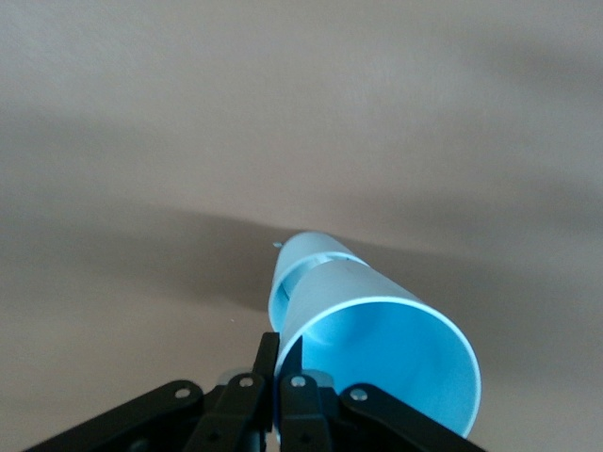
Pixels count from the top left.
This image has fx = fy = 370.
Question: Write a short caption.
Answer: Black gripper with two light blue cups against a plain, softly shadowed surface.

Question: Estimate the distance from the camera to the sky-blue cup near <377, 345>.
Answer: ~8.2 in.

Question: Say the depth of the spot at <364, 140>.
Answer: ~11.5 in.

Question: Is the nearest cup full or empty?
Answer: It looks empty

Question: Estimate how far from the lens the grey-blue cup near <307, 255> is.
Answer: ~9.9 in.

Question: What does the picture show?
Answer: A black gripper is at a light blue cup, with another light blue cup just behind it on a plain greyish-beige surface.

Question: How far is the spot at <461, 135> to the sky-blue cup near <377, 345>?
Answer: ~7.5 in.

